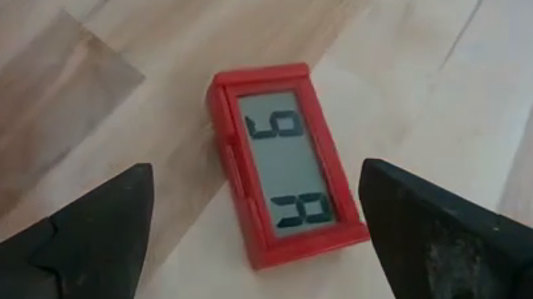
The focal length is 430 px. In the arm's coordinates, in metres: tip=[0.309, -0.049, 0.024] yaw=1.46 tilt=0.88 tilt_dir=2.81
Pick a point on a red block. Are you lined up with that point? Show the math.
Red block: at (283, 164)
Spot straight below the gripper: (231, 208)
Offset right in the image: about 0.016 m
Offset up in the image: about 0.013 m
Image right, in the arm's axes = (cos(yaw), sin(yaw)) = (cos(1.46), sin(1.46)) = (0.111, 0.994)
Image up, in the arm's axes = (-sin(yaw), cos(yaw)) = (-0.994, 0.111)
Move = offset right * image right + offset up * image up = 0.016 * (0.111, 0.994) + 0.013 * (-0.994, 0.111) = (-0.011, 0.017) m
Goal = tip + move = (0.309, -0.049) + (-0.011, 0.017) = (0.298, -0.032) m
Distance to move = sqrt((-0.011)^2 + 0.017^2) = 0.02025 m
Lined up (within 0.02 m)? 0.02025 >= 0.02, so no
